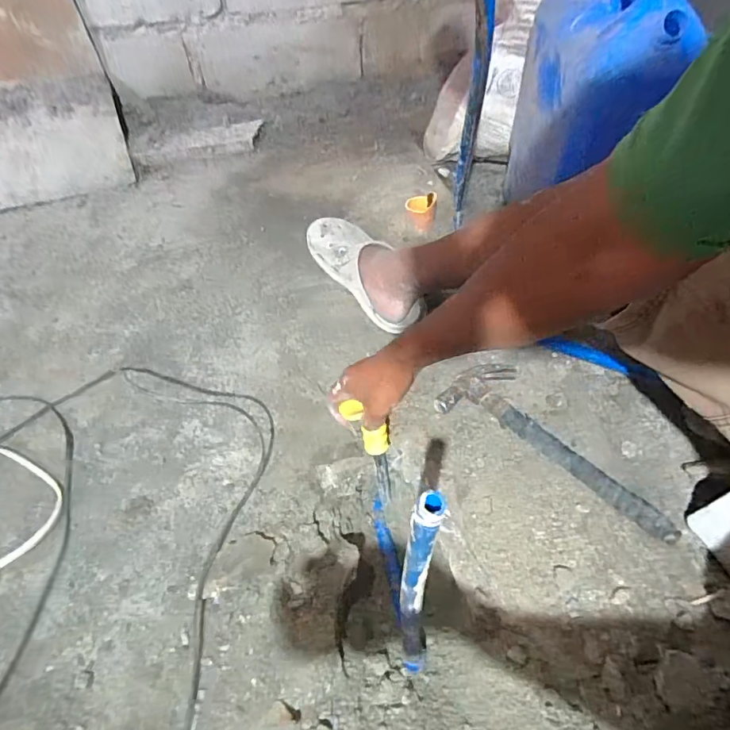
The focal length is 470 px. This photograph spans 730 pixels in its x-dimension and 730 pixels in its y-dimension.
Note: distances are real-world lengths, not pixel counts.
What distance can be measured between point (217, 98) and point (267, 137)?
0.17m

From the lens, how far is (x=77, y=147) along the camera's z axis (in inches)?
42.08

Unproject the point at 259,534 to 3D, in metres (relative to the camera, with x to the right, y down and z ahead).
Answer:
(-0.134, 0.215, 0.593)

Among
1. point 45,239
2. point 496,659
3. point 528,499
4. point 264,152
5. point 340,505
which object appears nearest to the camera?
point 496,659

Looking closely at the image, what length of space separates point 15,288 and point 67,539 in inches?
21.48

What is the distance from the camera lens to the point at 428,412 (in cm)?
69.7

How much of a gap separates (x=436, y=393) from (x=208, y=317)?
1.379ft

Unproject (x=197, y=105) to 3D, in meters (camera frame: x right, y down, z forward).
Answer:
(-0.414, -0.641, 1.153)

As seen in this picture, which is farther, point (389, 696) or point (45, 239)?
point (45, 239)

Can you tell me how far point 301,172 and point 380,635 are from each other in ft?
3.06

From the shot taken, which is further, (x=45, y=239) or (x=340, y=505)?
(x=45, y=239)

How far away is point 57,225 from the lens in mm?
1009

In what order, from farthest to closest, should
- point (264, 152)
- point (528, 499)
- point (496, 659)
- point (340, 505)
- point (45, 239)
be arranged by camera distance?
point (264, 152)
point (45, 239)
point (340, 505)
point (528, 499)
point (496, 659)

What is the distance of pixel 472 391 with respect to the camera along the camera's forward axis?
27.16 inches

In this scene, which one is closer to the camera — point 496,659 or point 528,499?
point 496,659

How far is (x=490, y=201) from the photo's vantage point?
1053mm

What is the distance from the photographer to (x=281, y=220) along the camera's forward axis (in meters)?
0.99

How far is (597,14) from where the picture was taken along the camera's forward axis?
2.264 ft

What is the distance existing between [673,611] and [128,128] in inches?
53.53

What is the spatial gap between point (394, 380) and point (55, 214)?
0.94 metres

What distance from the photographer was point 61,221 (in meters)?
1.02

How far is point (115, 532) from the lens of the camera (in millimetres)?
611

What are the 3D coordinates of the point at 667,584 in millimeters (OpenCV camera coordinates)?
(352, 255, 544)
